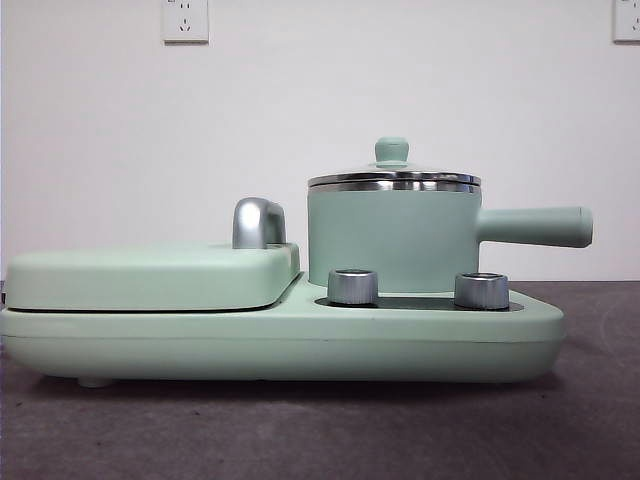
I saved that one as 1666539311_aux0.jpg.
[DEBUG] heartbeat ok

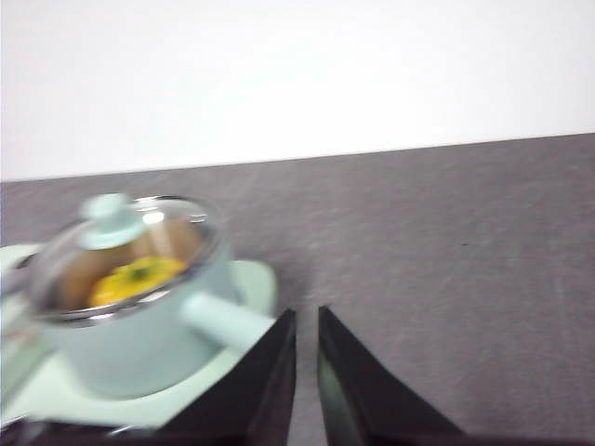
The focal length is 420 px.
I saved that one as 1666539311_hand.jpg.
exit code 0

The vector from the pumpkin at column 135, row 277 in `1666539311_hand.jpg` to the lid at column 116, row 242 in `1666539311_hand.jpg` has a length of 5 cm.
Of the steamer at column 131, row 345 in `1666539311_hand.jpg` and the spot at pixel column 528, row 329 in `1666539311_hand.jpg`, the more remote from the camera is the spot at pixel column 528, row 329 in `1666539311_hand.jpg`.
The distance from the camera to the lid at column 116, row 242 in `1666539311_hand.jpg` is 33 cm.
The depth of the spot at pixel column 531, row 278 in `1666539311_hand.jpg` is 44 cm.
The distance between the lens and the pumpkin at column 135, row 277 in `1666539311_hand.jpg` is 37 cm.
